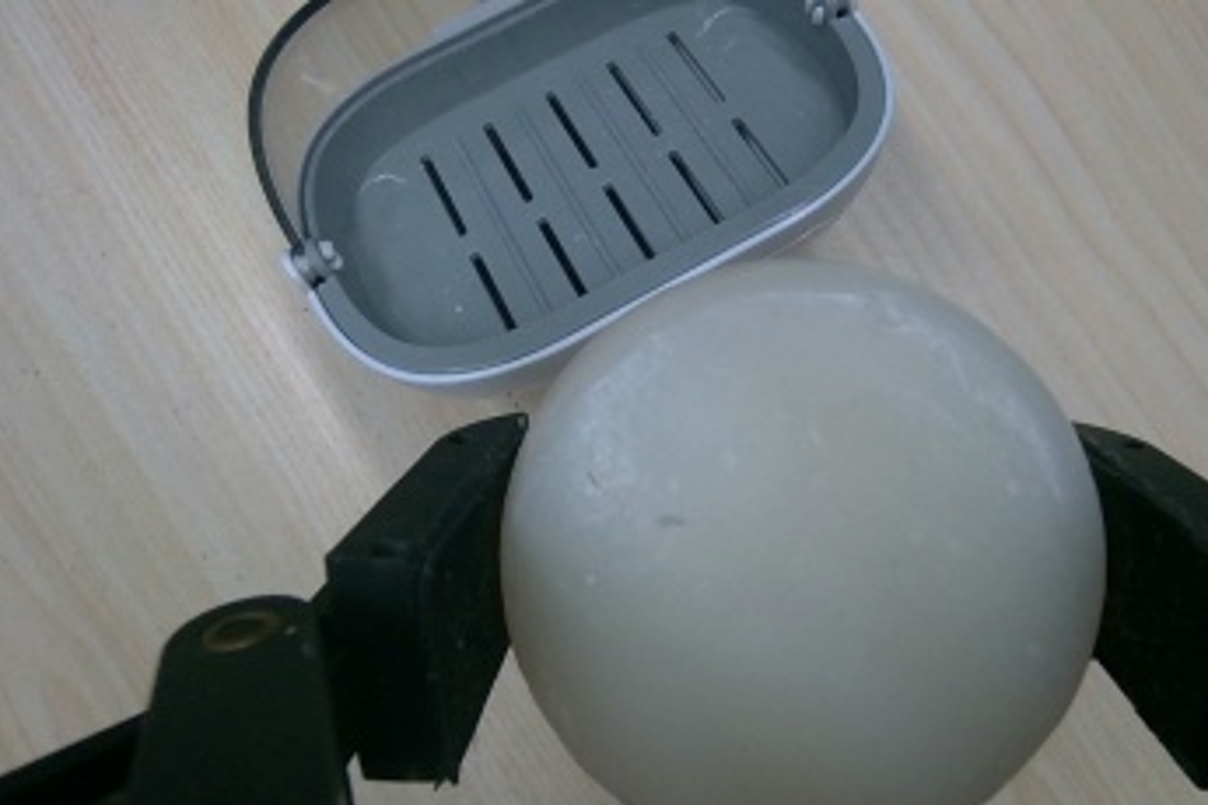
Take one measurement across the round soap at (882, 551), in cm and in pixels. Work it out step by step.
Physical size ≈ 6.2 cm
Endpoints: (505, 551), (1101, 551)
Size in pixels = 1101 - 505 = 596 px
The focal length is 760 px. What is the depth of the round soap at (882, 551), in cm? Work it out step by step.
Depth = focal length * physical size / size in pixels = 760 * 6.2 / 596 = 7.9 cm
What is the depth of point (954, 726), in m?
0.074
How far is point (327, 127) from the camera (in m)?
0.167
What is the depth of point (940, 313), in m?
0.079
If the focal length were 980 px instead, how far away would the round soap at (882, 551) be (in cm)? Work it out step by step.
Depth = focal length * physical size / size in pixels = 980 * 6.2 / 596 = 10.2 cm
